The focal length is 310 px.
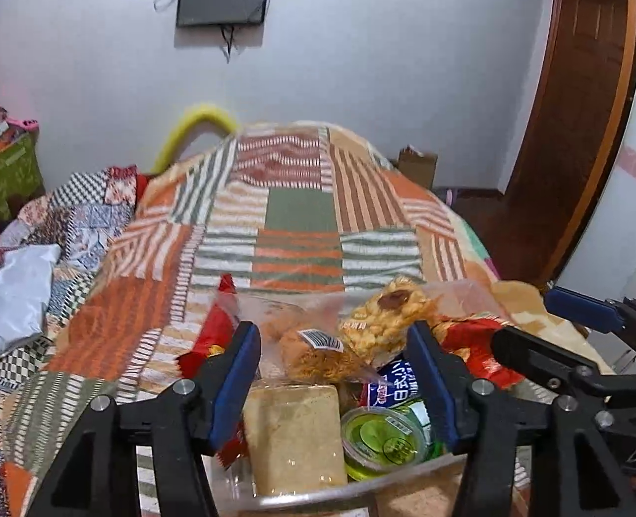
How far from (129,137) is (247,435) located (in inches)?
60.85

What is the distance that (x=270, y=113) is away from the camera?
136.6 centimetres

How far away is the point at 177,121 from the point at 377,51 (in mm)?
1058

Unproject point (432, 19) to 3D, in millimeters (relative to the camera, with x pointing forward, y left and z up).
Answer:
(1183, -595, 1292)

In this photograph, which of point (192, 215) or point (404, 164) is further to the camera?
point (404, 164)

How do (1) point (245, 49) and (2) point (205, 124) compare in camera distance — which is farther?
(2) point (205, 124)

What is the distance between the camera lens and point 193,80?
1.151m

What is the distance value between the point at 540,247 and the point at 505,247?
1.060 ft

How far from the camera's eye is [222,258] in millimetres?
380

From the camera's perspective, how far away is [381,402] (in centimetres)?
20.3

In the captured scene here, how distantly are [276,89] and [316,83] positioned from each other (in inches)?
7.72

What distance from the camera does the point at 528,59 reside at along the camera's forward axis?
1.409 m

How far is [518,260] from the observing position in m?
1.540

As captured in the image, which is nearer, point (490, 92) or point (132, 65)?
point (132, 65)

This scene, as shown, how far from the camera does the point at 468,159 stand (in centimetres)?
185.2

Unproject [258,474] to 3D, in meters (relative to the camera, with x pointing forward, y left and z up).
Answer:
(0.141, 0.036, -0.123)

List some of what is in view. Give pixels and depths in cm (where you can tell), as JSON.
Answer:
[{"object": "tan block", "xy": [292, 435], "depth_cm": 14.7}, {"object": "green cup", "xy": [382, 440], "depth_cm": 16.0}, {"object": "wooden door", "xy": [578, 103], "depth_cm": 118.0}, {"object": "clear plastic bin", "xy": [337, 493]}, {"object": "patchwork quilt", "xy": [295, 227], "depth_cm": 44.7}]

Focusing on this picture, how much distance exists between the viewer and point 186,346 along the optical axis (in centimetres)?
27.5
